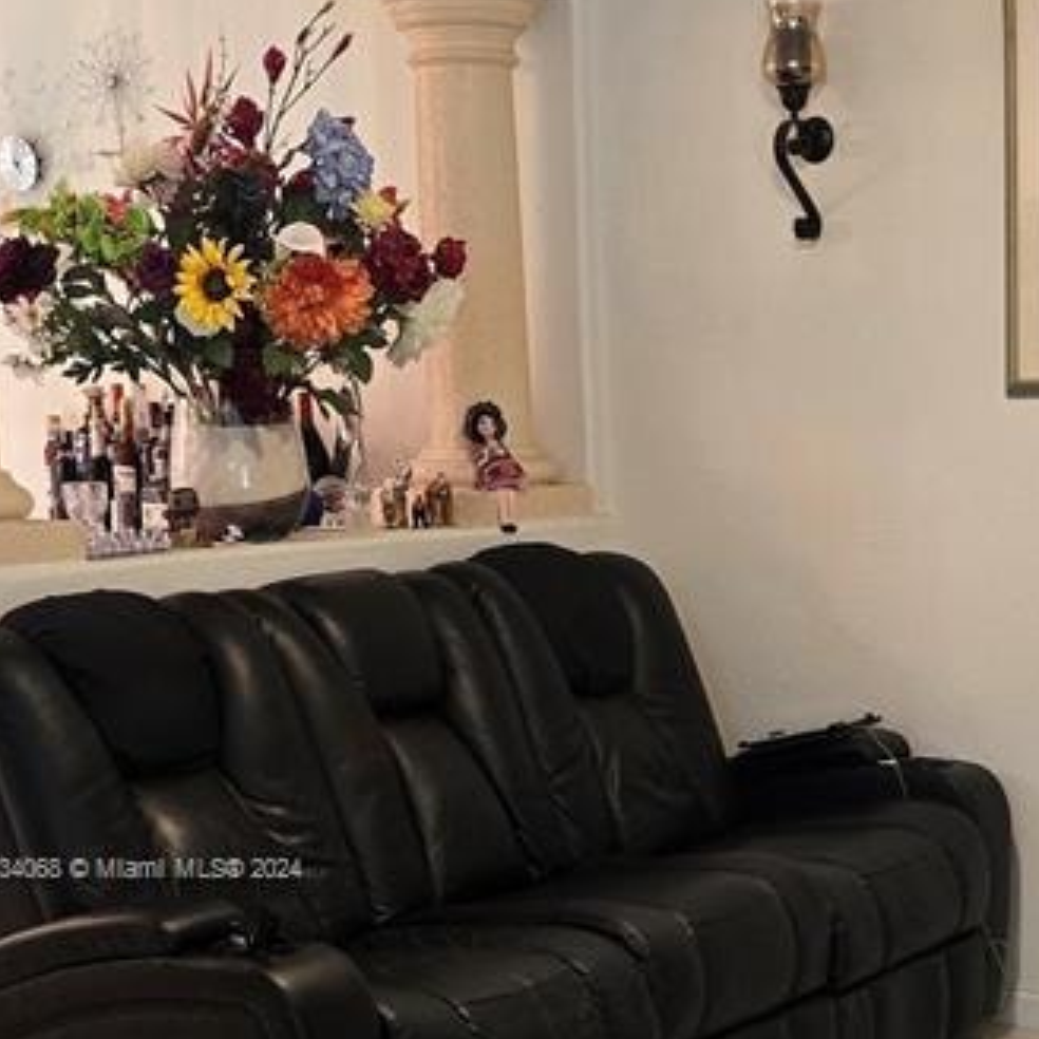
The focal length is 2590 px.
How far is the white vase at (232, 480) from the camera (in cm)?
485.9
